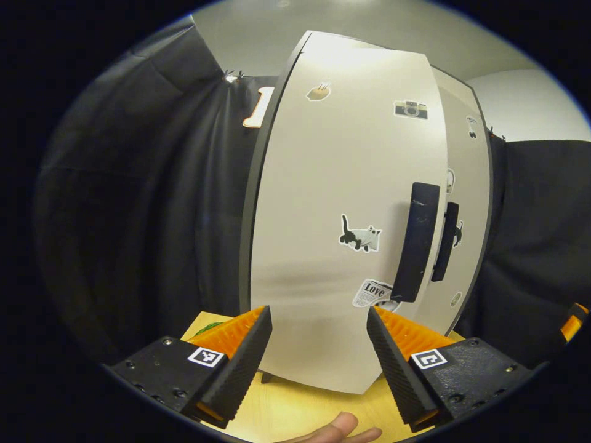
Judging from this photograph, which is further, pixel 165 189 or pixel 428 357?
pixel 165 189

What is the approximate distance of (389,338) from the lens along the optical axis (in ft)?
0.28

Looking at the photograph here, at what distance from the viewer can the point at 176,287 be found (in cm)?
69.1

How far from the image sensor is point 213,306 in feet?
2.90

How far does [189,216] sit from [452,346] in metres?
0.91

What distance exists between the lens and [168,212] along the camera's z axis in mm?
659

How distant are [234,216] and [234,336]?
2.573ft

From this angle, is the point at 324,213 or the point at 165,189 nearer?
the point at 324,213

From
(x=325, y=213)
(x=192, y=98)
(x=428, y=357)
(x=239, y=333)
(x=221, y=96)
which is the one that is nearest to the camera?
(x=428, y=357)

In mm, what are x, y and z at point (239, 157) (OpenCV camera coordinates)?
(-259, -324, 816)

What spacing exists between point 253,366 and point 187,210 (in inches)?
32.49

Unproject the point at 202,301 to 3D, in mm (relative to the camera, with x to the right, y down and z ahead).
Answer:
(-503, 470, 877)

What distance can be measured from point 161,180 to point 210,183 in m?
0.27

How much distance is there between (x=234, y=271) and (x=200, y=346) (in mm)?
843

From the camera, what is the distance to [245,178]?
824 millimetres

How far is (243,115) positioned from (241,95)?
0.16 m

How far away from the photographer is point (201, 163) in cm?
78.6

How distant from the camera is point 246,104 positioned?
80.0cm

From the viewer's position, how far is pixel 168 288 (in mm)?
650

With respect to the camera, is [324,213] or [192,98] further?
[192,98]

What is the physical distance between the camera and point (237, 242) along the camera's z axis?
0.85 metres

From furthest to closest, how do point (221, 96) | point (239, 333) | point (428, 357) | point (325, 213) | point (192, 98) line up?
point (221, 96) > point (192, 98) > point (325, 213) > point (239, 333) > point (428, 357)

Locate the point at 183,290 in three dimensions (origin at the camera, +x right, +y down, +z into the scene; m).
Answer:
(-0.518, 0.345, 0.732)
